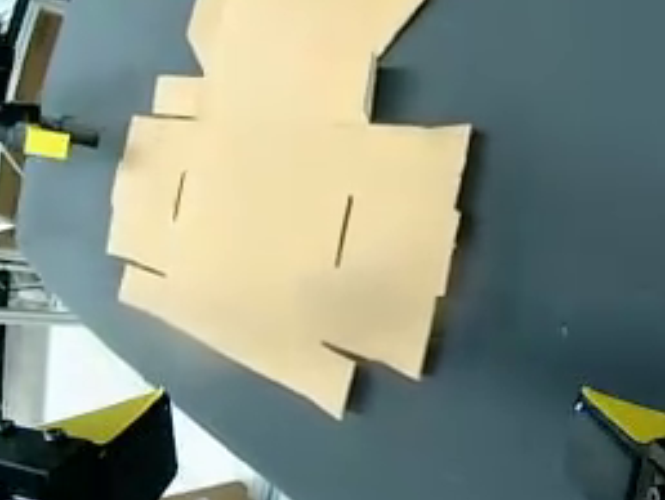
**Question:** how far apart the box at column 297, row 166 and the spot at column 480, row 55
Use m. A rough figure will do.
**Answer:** 0.15 meters.

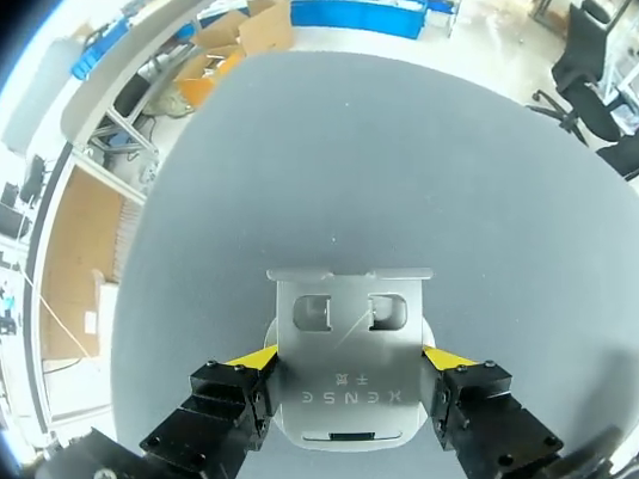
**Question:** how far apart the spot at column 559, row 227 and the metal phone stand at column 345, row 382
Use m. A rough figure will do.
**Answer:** 0.26 meters.

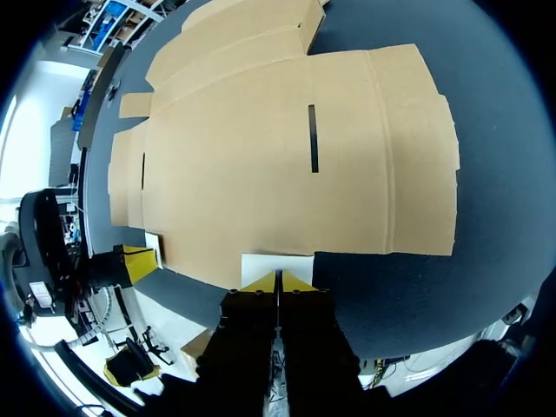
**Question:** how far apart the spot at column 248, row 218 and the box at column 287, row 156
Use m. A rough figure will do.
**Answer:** 0.05 meters.

